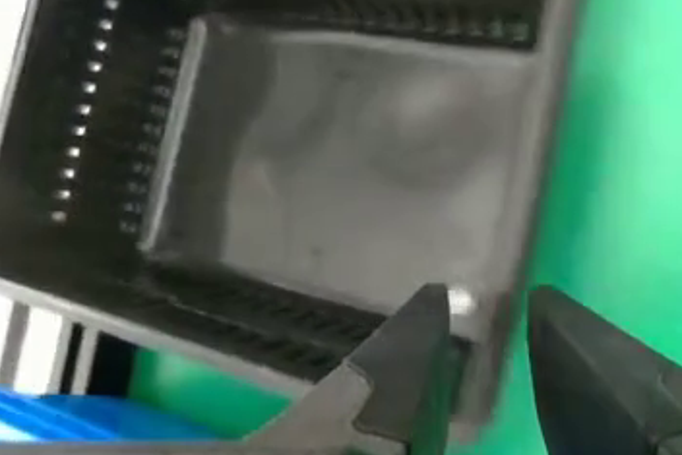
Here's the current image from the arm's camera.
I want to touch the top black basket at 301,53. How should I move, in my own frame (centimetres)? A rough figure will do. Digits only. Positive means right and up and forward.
[-6, 3, 13]
